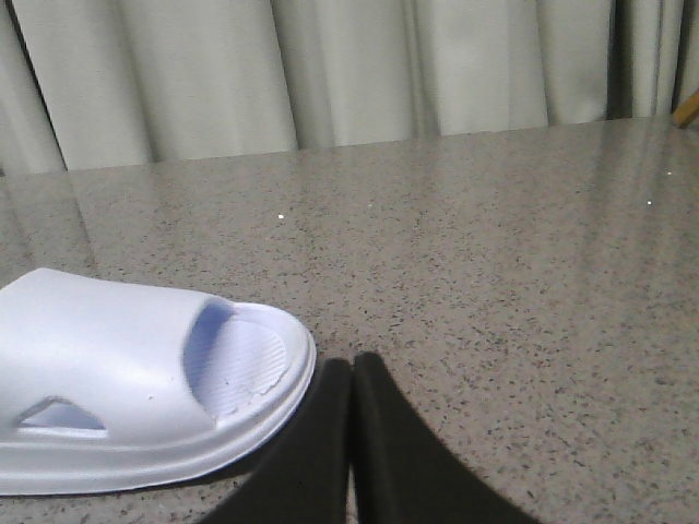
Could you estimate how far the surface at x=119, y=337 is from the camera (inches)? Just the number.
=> 8.0
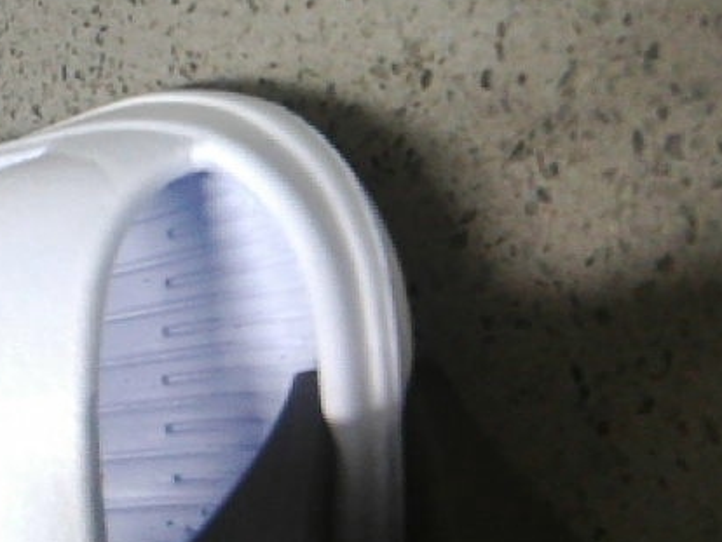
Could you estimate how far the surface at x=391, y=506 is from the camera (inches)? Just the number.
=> 3.6
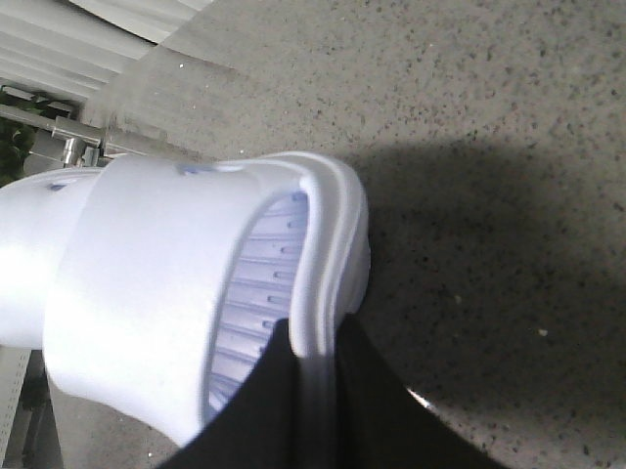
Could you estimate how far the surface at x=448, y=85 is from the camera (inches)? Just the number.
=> 8.5
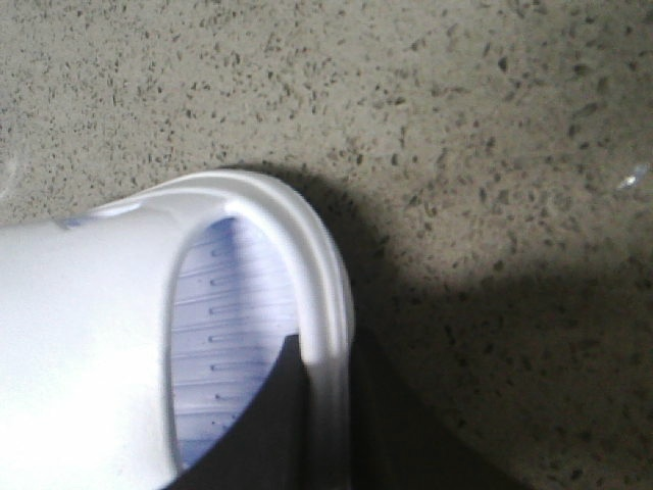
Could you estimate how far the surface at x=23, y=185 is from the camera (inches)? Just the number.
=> 9.3
